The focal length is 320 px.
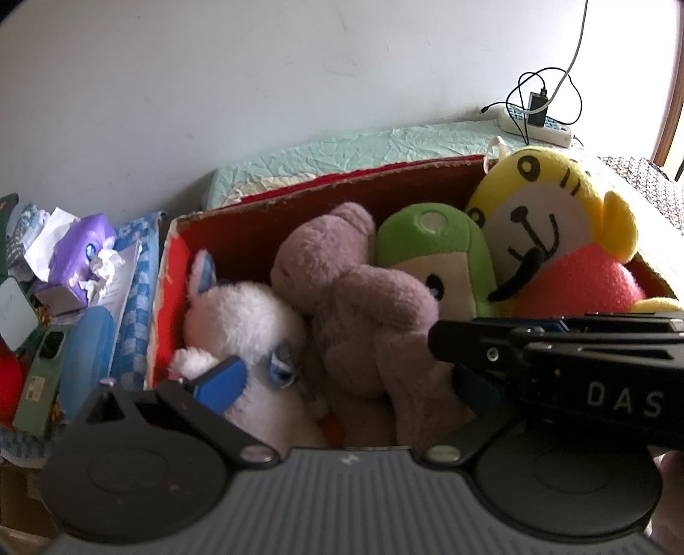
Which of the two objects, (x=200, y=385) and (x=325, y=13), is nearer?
(x=200, y=385)

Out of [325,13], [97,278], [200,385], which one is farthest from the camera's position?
[325,13]

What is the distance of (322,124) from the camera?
542mm

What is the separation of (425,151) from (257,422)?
509 millimetres

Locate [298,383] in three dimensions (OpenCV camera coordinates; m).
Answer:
(-0.029, 0.054, 0.163)

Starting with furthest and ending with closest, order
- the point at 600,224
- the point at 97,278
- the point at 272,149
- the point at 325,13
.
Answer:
the point at 272,149 → the point at 325,13 → the point at 97,278 → the point at 600,224

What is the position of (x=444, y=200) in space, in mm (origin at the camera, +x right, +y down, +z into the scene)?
(72, -65, 235)

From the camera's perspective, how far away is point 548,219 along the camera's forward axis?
16.5 cm

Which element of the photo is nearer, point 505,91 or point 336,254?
point 336,254

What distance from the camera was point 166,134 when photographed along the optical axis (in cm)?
45.2

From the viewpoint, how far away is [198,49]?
1.195ft

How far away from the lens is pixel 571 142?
0.52 meters

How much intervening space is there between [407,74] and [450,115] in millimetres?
145

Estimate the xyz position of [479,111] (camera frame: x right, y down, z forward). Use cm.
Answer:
(29.1, -39.0, 60.2)

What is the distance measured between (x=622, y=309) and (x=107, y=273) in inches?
21.33

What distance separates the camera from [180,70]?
0.38m

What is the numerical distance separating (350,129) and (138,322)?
49.6cm

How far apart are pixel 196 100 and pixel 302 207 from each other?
16.25 inches

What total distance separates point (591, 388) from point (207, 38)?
0.59 m

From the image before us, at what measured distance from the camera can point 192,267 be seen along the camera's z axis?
0.20 m

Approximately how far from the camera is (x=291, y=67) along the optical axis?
1.458 feet

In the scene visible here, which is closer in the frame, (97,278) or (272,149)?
(97,278)

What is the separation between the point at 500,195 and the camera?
0.624 feet
